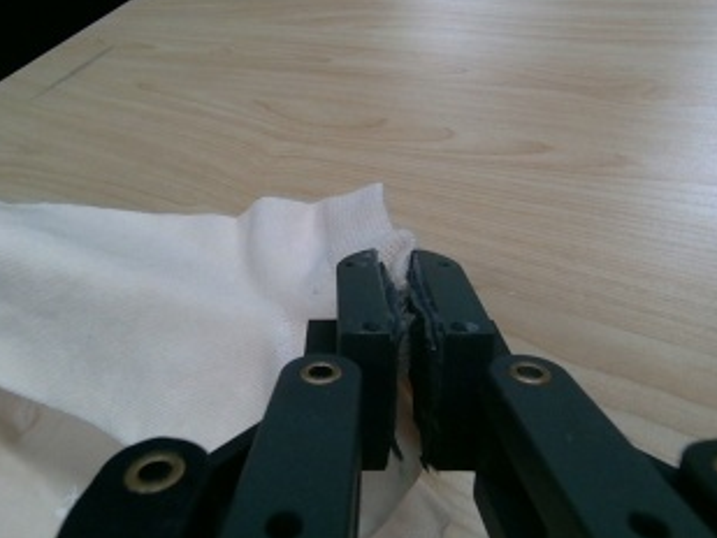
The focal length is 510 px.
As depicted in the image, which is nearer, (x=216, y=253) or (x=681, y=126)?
(x=216, y=253)

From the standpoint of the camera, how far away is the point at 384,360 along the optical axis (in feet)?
0.246

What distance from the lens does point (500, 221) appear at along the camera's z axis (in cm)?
22.1

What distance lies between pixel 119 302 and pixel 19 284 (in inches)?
1.70

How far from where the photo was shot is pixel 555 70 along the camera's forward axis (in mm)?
290

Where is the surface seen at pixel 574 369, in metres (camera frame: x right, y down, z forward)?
(0.073, 0.034, 0.170)

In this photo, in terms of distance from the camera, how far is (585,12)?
0.327 meters

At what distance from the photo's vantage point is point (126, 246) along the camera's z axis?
0.150 m

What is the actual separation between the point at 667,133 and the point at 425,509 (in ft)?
0.672

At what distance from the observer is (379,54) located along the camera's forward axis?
0.342m

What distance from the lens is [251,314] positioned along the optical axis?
0.106 metres

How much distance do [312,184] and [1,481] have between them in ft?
0.583

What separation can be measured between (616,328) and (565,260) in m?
0.034

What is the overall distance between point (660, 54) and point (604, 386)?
21.5 cm

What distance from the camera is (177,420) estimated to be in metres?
0.107

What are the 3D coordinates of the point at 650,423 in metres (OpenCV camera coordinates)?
(0.089, 0.047, 0.154)

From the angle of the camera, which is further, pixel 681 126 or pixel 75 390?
pixel 681 126

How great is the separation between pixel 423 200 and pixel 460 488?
13.1cm

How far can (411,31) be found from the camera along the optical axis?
1.166 feet

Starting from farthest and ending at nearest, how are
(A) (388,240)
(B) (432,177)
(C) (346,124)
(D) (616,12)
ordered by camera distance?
(D) (616,12), (C) (346,124), (B) (432,177), (A) (388,240)

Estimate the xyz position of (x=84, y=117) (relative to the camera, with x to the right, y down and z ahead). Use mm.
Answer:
(-199, -111, 363)

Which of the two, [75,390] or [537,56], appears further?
[537,56]

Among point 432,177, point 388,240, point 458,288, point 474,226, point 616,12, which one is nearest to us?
point 458,288
